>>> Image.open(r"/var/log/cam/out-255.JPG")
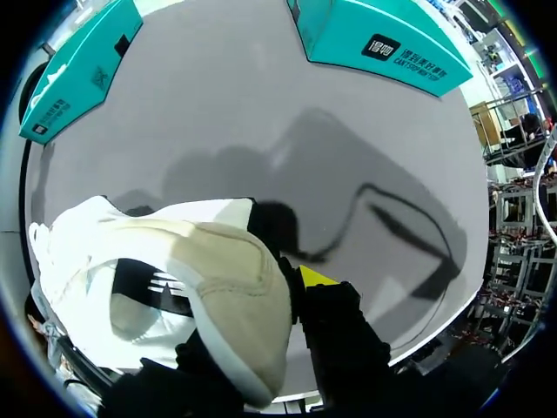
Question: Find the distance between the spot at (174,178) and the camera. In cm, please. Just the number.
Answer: 21

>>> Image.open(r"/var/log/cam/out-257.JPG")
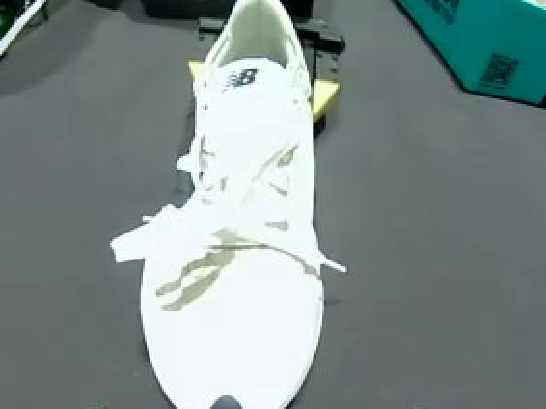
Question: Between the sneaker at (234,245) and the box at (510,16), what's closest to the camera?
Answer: sneaker

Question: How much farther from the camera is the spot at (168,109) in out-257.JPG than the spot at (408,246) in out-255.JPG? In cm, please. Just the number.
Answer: 14

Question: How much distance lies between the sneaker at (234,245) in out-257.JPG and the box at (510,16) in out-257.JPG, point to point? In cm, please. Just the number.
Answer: 40

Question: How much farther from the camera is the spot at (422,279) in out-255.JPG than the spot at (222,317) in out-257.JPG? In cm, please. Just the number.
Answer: 7

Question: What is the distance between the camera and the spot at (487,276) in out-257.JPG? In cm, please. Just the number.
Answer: 28

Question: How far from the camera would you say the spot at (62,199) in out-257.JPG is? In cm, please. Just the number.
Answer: 31

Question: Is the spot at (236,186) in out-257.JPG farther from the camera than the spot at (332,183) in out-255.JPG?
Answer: no

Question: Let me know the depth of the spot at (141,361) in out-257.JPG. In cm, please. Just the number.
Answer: 23

